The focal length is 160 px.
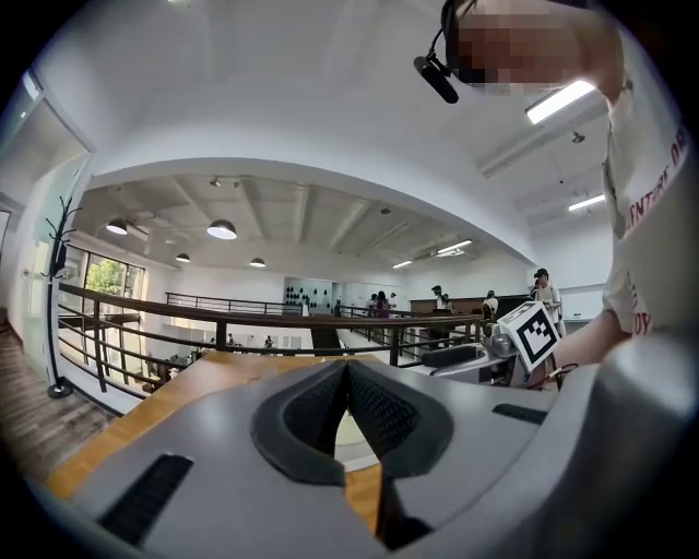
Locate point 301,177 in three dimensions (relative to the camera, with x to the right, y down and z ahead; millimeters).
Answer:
(-392, -881, 1253)

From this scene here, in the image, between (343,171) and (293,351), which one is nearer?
(293,351)

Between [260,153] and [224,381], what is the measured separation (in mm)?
1525

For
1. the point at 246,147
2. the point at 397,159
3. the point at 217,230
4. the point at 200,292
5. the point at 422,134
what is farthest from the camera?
the point at 200,292

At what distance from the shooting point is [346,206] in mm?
4502

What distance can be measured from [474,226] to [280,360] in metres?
2.591

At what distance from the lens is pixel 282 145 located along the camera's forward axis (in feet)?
3.606

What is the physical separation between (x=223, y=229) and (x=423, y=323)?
3.112 meters

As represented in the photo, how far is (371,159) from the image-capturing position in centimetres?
137.7

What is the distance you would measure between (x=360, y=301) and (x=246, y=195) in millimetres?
5503

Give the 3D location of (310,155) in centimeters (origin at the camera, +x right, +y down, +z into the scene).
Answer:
(-30.8, -103.9, 116.5)

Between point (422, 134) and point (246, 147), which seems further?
point (422, 134)

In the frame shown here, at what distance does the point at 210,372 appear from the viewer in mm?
535

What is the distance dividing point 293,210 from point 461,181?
434.6 centimetres

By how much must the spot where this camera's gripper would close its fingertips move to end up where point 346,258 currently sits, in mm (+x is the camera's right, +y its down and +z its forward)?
(-51, -1022, 7212)

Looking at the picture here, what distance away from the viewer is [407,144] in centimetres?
163.1

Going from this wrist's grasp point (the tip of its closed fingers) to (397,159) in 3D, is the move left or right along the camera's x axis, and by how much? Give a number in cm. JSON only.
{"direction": "right", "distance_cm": 52.2}

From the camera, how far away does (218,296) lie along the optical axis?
5.616m

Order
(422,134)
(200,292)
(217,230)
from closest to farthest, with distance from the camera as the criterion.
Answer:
(422,134), (217,230), (200,292)

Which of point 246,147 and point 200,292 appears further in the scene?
point 200,292

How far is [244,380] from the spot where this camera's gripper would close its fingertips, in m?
0.688

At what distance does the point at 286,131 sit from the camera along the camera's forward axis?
3.712 feet

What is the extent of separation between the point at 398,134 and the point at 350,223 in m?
3.500

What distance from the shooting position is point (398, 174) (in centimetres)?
146.2

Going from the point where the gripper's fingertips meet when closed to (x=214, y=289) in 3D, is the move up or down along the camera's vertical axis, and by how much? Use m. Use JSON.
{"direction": "down", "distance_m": 0.356}

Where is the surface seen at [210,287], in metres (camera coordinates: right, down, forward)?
(-5.523, 0.321, 5.490)

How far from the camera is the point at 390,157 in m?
1.474
